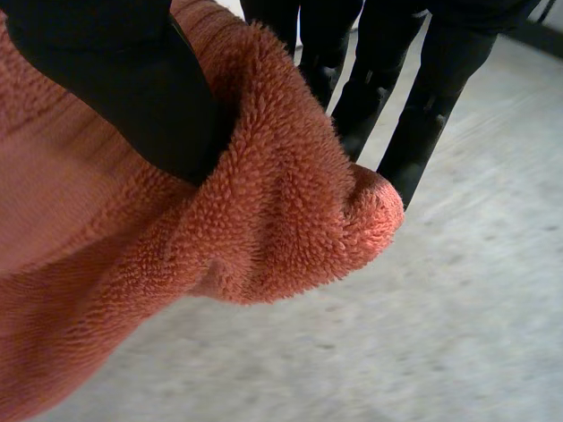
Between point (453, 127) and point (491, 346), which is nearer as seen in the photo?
point (491, 346)

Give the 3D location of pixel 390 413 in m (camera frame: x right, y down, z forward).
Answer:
(0.143, 0.266, 0.461)

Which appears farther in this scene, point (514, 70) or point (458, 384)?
point (514, 70)

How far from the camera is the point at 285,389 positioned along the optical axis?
18.78 inches

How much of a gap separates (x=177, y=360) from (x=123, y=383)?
0.243 feet

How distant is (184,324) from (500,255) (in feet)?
1.810

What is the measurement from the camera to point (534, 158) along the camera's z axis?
31.56 inches

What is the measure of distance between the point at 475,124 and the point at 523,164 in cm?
15.6

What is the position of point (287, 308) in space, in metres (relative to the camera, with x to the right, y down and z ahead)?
(0.010, 0.152, 0.552)

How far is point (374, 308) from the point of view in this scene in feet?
1.815

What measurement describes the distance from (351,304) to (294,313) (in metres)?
0.091

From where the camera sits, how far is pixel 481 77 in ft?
3.360

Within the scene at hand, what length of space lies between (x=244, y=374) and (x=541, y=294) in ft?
1.605

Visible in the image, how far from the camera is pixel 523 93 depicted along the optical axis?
98.1 cm

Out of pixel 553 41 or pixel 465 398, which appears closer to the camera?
pixel 465 398

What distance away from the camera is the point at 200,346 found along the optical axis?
0.511 metres

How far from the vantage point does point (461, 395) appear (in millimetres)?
476

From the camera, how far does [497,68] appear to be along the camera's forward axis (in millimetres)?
1060

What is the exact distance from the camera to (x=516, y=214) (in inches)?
27.13

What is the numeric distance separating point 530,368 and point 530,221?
0.301 metres

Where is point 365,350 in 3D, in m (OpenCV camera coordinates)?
(0.122, 0.203, 0.512)
